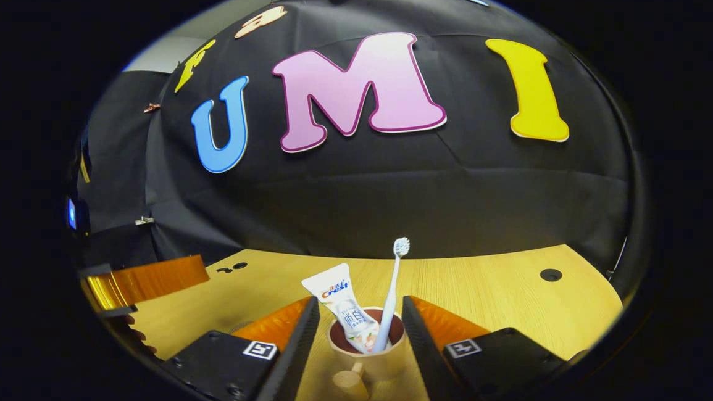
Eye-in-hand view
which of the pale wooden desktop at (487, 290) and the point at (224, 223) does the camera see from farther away It's the point at (224, 223).
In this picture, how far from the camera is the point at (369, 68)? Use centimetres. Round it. Approximately 31 cm.
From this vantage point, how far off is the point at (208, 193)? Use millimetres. 580 mm from the camera.
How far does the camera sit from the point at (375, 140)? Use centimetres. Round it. The camera is 37 cm from the point at (375, 140).
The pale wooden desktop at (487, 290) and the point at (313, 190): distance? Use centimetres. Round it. The distance is about 42 cm.
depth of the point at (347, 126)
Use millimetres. Approximately 373 mm.
